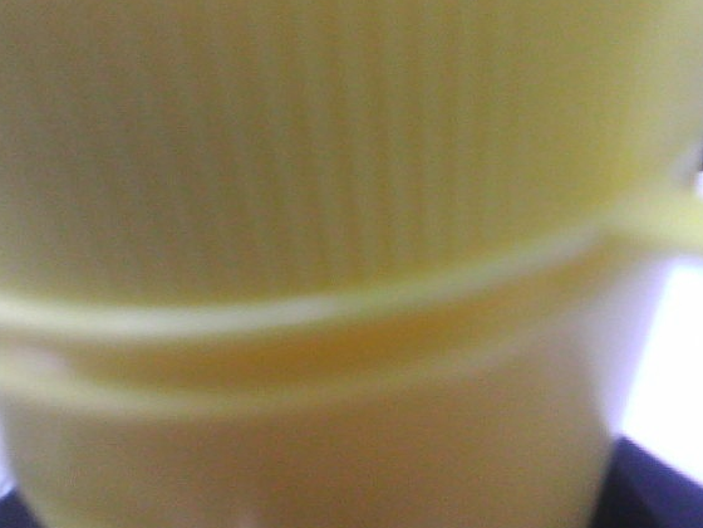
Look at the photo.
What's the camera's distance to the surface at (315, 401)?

98 mm

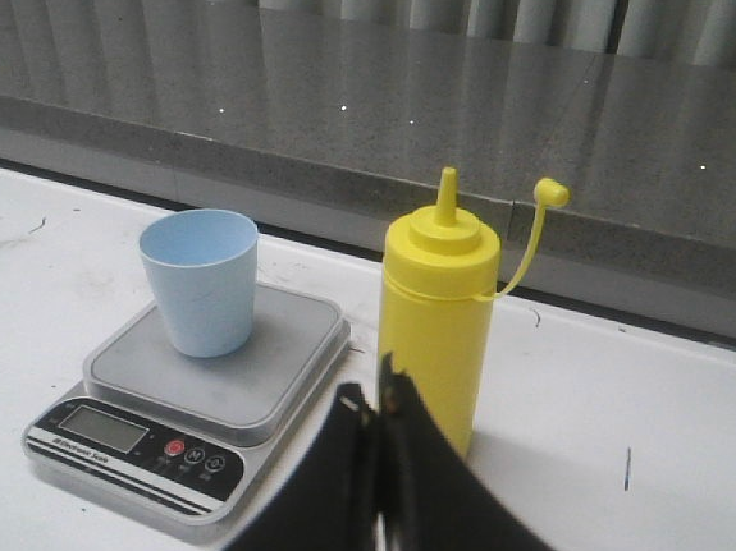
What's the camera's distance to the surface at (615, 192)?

554 mm

